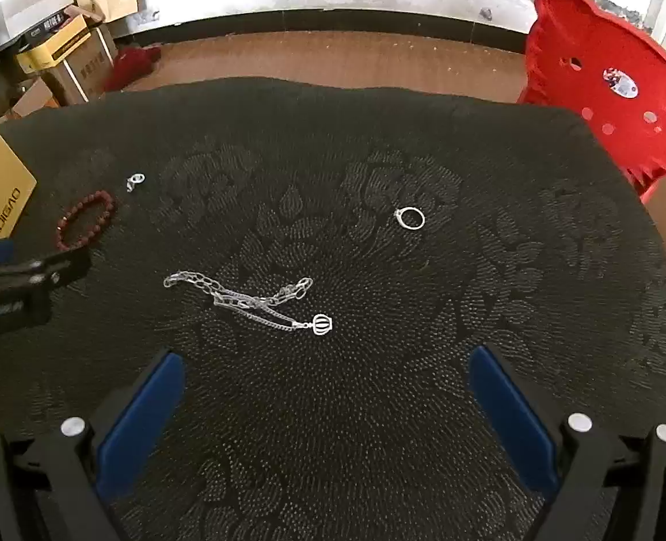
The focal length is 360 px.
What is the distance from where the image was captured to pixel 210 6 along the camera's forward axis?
1.151 metres

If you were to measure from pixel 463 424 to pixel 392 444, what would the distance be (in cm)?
4.3

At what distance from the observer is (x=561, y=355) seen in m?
0.195

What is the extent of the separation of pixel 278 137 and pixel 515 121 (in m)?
0.237

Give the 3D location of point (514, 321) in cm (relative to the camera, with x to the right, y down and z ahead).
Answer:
(11.9, 3.5, 20.9)

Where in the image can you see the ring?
(409, 218)

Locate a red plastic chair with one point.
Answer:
(614, 83)

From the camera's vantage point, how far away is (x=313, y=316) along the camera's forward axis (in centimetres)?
21.9

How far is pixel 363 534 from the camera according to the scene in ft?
0.513

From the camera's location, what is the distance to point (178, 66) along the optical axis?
3.930ft

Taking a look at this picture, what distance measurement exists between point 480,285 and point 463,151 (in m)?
0.128

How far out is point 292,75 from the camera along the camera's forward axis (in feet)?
3.569

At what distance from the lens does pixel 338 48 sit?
3.809ft

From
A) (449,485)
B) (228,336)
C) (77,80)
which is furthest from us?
(77,80)

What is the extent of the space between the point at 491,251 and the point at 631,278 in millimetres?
138

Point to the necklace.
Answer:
[252,300]

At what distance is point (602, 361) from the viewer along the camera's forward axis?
0.189m

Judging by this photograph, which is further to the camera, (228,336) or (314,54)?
(314,54)

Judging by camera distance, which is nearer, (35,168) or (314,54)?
(35,168)

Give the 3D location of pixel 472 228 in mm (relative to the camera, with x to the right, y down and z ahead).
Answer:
(102, -30, 243)
